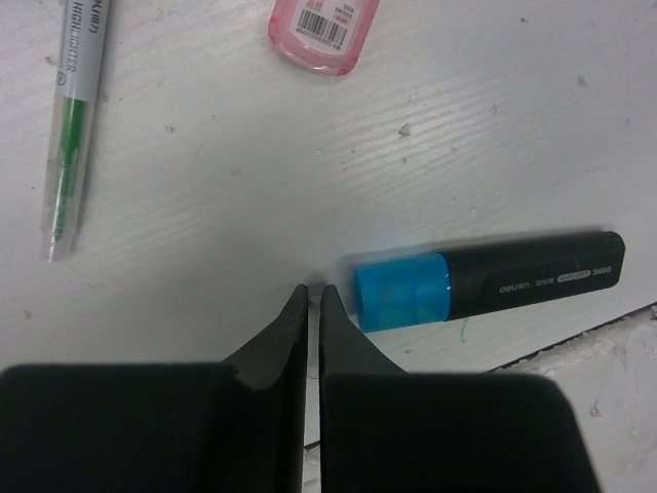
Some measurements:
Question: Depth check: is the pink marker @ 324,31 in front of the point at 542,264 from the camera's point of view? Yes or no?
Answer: Yes

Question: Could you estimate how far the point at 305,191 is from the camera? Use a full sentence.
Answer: From where the picture was taken, the point at 305,191 is about 137mm away.

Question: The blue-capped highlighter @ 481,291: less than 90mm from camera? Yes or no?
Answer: No

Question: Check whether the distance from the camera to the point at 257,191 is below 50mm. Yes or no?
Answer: No

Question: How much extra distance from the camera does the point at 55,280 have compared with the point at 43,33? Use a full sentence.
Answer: The range offset of the point at 55,280 beyond the point at 43,33 is 25mm.

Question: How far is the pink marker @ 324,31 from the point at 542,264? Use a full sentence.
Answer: Between the pink marker @ 324,31 and the point at 542,264, the distance is 108mm.

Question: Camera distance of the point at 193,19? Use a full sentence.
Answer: The point at 193,19 lies at roughly 114mm from the camera.

